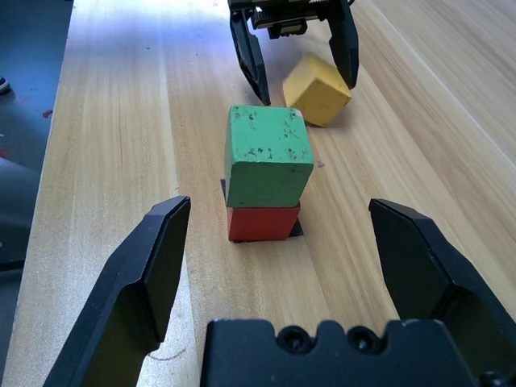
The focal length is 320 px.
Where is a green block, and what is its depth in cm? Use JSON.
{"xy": [269, 157], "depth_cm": 15.1}
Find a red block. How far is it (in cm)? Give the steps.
Location: (250, 223)
Endpoints: (228, 225), (295, 220)
Apparent size = √((295 − 228)² + (225 − 220)²) = 67 px
Physical size ≈ 4.1 cm
Distance from the camera = focal length × physical size / apparent size = 320 × 4.1 / 67 = 19.6 cm
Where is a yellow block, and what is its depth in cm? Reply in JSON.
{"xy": [316, 89], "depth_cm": 25.5}
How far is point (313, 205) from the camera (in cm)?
23.8
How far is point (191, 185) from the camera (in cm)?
23.4
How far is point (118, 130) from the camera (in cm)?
25.5
